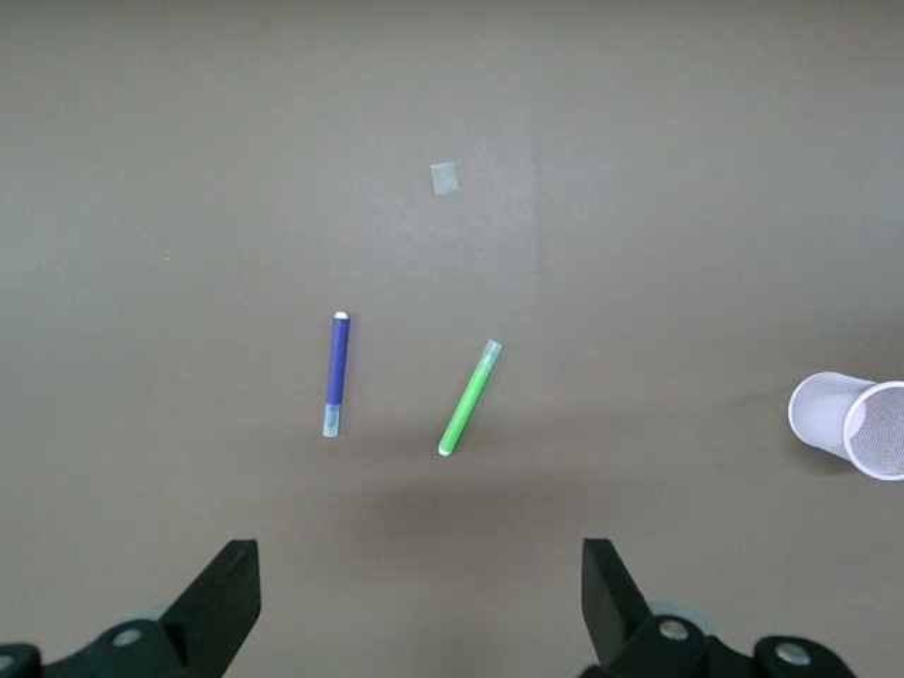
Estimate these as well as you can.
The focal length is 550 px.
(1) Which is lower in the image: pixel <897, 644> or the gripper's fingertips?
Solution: pixel <897, 644>
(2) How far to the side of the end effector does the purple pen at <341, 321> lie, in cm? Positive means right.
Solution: -10.9
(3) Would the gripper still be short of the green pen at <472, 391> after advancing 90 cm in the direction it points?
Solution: nope
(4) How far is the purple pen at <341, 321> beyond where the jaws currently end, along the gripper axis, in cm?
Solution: 40.7
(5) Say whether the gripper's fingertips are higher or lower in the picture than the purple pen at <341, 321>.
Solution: lower
